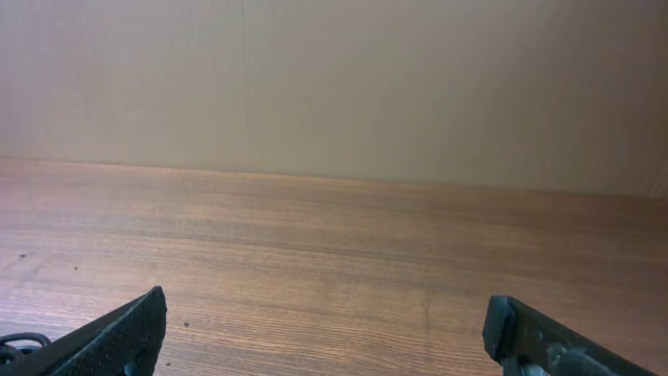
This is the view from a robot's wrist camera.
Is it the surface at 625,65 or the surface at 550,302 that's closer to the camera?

The surface at 550,302

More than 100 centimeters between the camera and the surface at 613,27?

No

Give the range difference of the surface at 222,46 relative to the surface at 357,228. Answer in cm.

8.4 centimeters

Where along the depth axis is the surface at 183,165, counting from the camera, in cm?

67.3 centimeters

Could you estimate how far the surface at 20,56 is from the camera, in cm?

61.6 centimeters

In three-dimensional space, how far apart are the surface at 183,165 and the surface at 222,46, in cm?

24.8 centimeters

